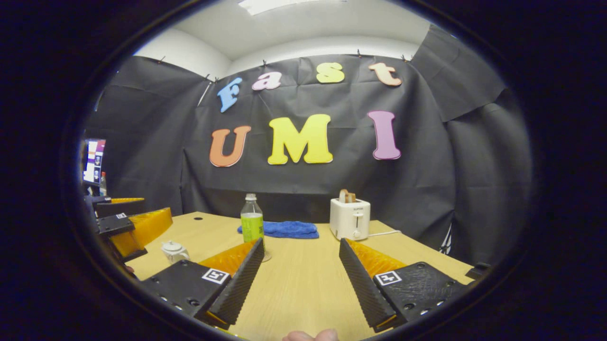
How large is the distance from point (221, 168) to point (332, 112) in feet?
2.449

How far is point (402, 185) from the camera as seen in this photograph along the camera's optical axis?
0.611m

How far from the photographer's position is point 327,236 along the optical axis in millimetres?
568

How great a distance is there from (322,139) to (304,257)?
59.7cm

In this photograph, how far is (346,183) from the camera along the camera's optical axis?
0.688 m

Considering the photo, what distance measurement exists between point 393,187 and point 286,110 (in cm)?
74.0

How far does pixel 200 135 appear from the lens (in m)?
0.937

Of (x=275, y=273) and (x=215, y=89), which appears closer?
(x=275, y=273)

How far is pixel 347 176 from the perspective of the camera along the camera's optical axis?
68.3cm

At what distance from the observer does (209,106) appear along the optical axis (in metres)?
0.990

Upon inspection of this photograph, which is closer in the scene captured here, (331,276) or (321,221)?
(331,276)

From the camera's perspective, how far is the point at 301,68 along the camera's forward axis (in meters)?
0.817

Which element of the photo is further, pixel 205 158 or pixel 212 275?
pixel 205 158

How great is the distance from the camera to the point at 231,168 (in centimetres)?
86.0

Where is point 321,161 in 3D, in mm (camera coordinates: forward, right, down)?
(725, 98, -128)

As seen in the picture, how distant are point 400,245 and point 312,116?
778mm

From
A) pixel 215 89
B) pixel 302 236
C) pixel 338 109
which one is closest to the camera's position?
pixel 302 236

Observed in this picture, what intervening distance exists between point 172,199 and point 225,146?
58.9cm

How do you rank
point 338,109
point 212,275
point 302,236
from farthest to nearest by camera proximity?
point 338,109 > point 302,236 > point 212,275

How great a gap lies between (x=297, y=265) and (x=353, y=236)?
0.230 meters

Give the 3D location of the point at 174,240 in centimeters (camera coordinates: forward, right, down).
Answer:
(38.0, -44.7, 22.2)

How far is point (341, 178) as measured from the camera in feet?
2.267

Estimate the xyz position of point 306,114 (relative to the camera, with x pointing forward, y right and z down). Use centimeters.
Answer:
(76.7, 3.3, -43.7)
